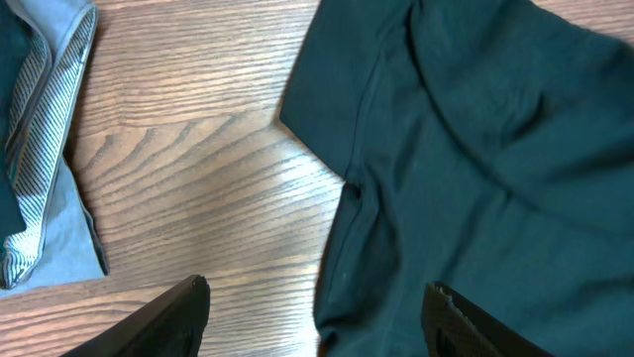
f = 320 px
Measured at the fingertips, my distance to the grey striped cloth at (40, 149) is 21.5 cm.
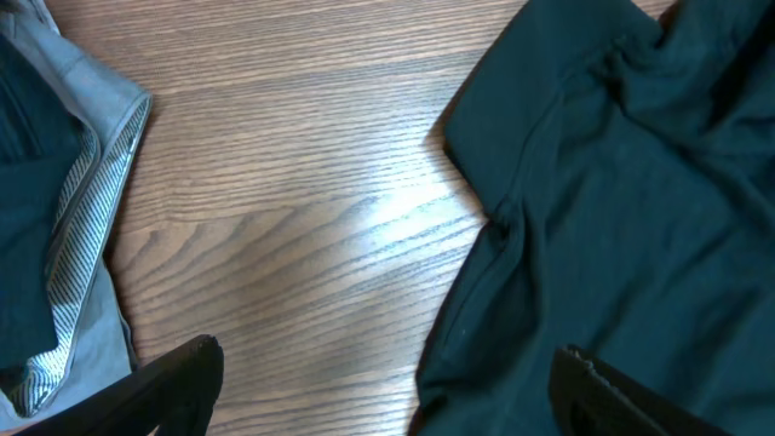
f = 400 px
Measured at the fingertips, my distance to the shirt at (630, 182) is 27.1 cm.
